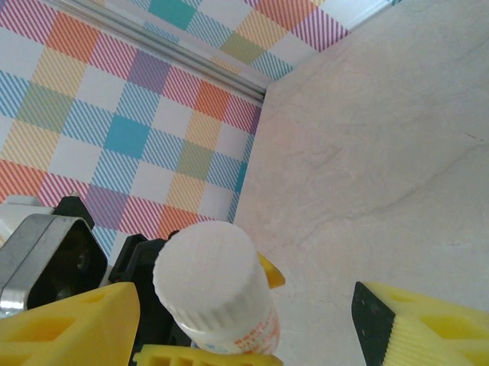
- the white bottle distance from viewpoint: 10.7 centimeters
- end effector lateral offset to the white bottle: left: 1.3 centimeters
